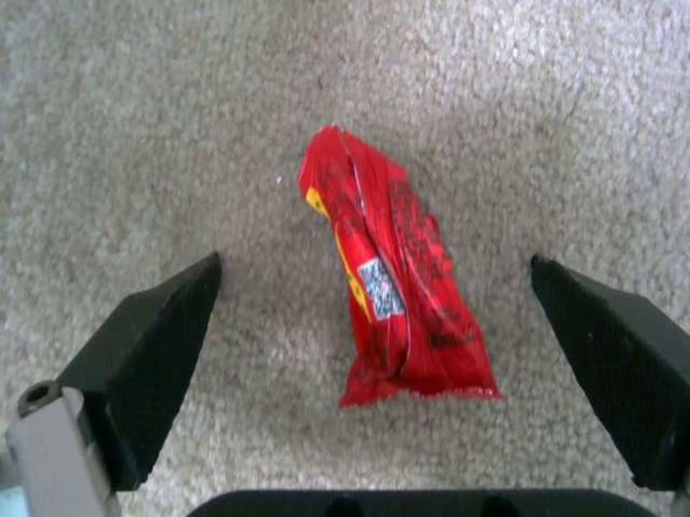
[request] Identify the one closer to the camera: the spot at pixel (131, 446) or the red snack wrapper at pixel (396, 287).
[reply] The spot at pixel (131, 446).
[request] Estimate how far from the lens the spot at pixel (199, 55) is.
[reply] Roughly 12.0 cm.
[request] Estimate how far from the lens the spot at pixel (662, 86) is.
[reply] Roughly 12.0 cm.
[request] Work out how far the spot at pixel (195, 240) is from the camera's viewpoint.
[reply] Roughly 11.9 cm.
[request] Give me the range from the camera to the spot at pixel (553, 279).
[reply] Roughly 10.5 cm.
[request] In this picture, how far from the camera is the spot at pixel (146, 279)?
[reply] Roughly 11.9 cm.
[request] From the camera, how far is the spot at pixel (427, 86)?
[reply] Roughly 12.0 cm.
